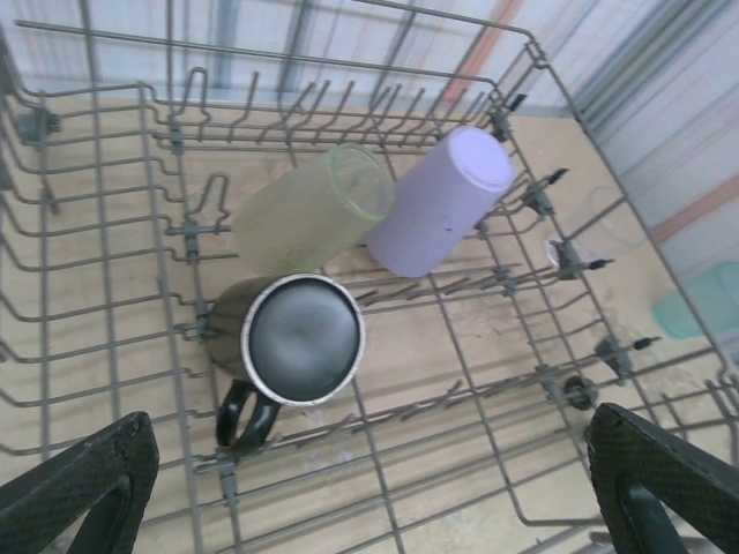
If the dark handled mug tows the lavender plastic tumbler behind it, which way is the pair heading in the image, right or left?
left
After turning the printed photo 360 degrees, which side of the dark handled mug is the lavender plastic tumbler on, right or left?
right
